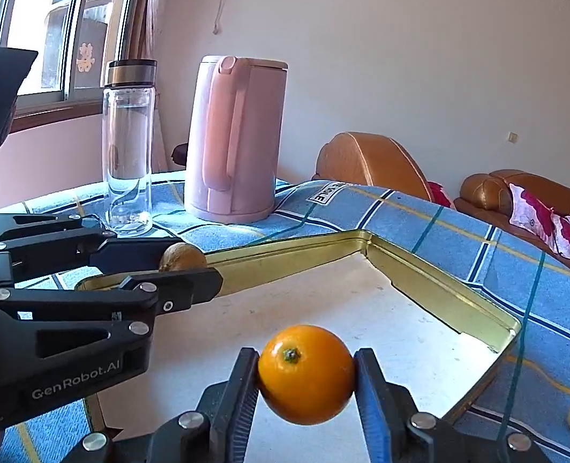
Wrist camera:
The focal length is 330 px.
Pixel (215, 396) is how far from the camera? Pixel (215, 396) sits 86 mm from the camera.
Pixel (189, 277) is how far from the camera? Pixel (189, 277) sits 147 mm from the camera.
Pixel (417, 285) is how far from the camera? Pixel (417, 285) sits 295 mm from the camera.
Pixel (378, 59) is how far from the camera? Pixel (378, 59) sits 2143 mm from the camera.
Pixel (34, 216) is how far from the camera? Pixel (34, 216) sits 141 mm from the camera.
